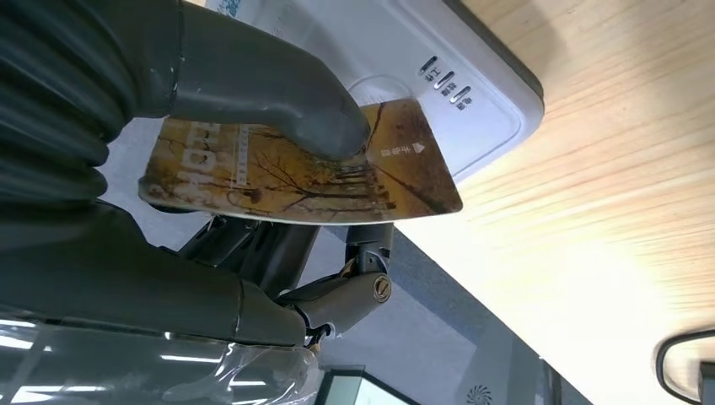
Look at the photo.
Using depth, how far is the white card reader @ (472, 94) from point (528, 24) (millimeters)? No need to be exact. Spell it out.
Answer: thirty-six millimetres
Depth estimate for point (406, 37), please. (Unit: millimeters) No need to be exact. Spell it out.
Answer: one hundred sixteen millimetres
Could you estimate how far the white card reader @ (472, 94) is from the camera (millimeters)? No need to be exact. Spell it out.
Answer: one hundred twenty-four millimetres
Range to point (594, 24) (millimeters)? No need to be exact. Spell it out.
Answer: one hundred twenty-three millimetres
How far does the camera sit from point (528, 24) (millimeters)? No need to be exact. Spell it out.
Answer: one hundred twenty-nine millimetres
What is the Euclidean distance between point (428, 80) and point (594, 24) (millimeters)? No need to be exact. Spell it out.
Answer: sixty millimetres
